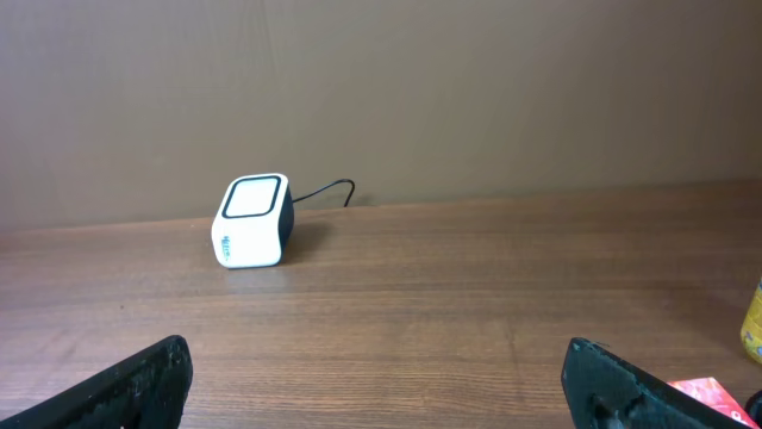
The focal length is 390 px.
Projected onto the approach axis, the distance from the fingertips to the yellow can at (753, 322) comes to 16.4 centimetres.
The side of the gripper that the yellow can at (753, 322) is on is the right.
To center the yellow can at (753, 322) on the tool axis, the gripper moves 28.8 centimetres right and 12.8 centimetres down.
